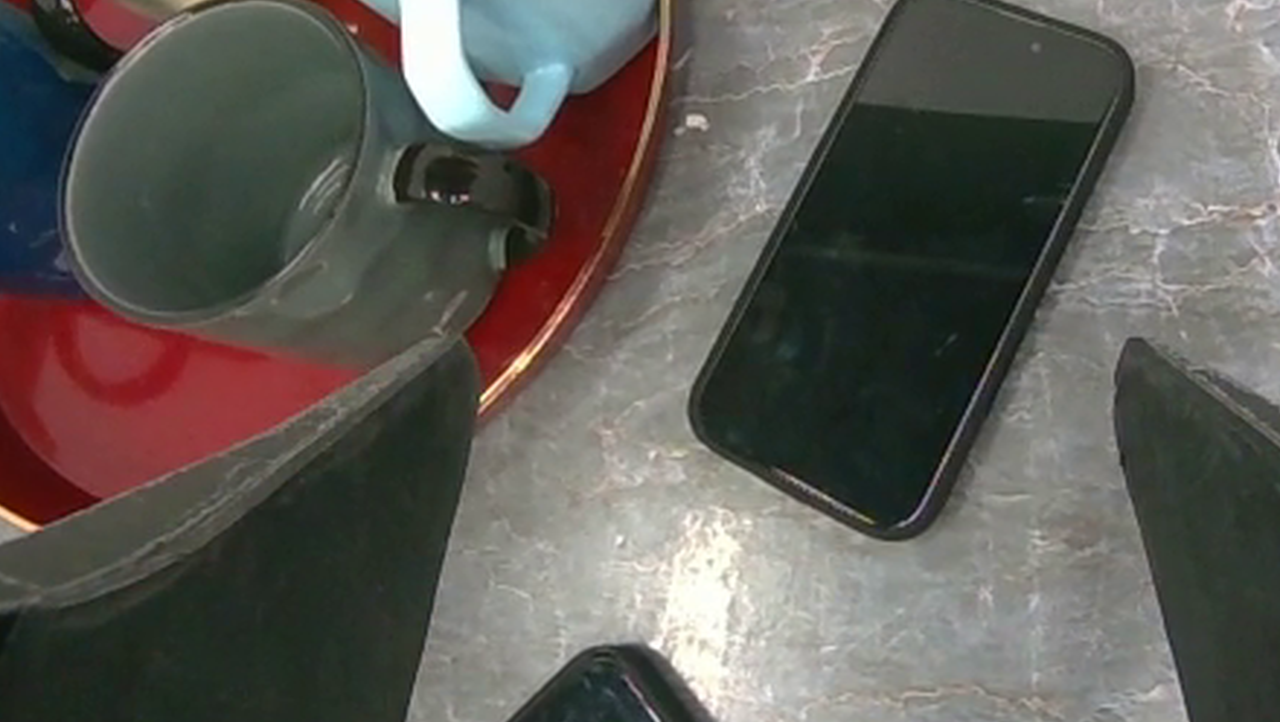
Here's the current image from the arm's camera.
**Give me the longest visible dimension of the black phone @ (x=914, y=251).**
~14.9 cm

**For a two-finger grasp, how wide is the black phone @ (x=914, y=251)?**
~7.5 cm

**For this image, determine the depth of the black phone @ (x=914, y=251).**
~31.2 cm

